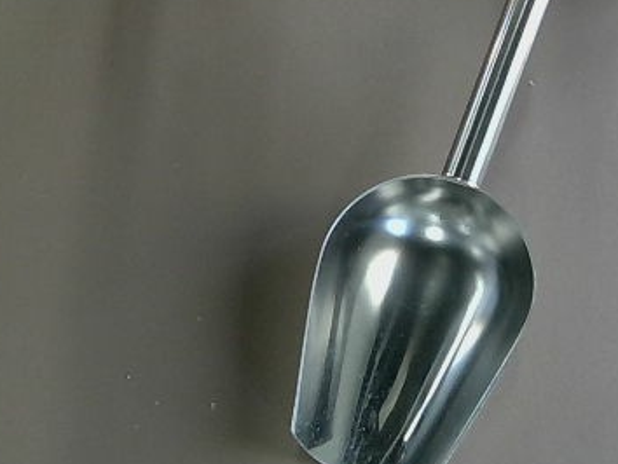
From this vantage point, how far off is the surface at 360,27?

roughly 16.3 inches

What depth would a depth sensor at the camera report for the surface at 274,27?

roughly 16.4 inches

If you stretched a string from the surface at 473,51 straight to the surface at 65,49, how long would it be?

roughly 8.2 inches

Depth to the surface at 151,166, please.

roughly 16.2 inches

